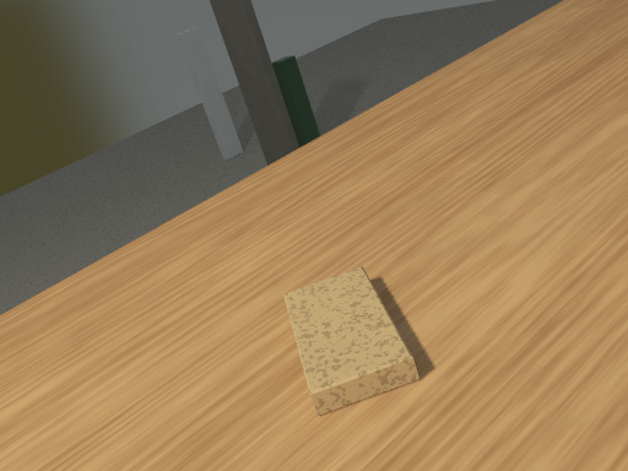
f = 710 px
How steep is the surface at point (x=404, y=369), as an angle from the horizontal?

around 90 degrees

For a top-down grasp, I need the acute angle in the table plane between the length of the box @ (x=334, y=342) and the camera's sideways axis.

around 81 degrees

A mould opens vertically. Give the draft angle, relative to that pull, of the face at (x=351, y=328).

around 90 degrees

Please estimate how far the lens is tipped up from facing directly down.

around 68 degrees

